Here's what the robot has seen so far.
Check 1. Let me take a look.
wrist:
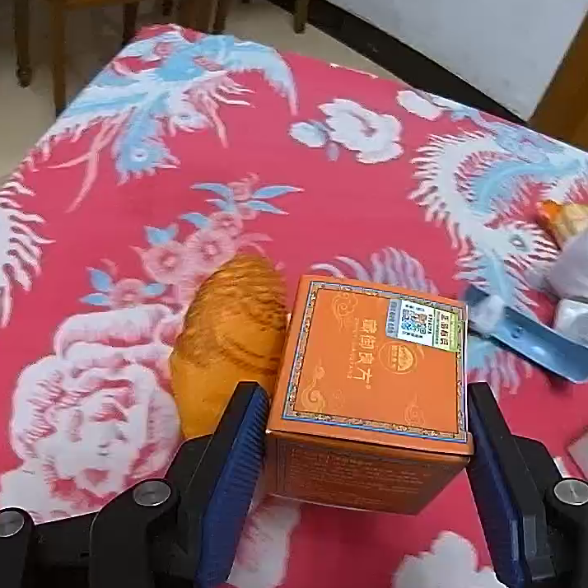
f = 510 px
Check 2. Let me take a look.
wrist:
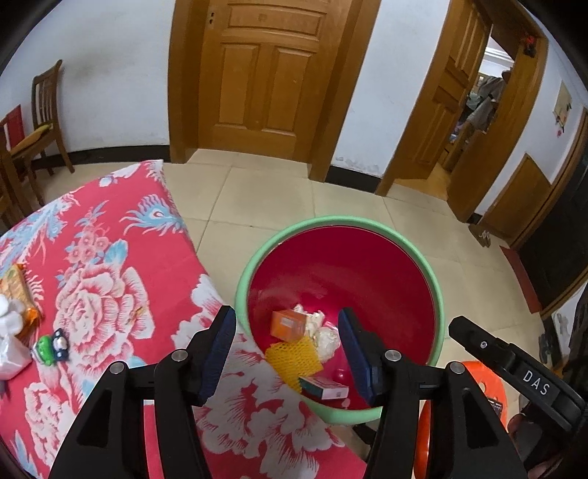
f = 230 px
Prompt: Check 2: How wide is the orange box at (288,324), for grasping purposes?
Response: 0.065 meters

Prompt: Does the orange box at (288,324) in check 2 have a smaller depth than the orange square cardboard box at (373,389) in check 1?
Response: no

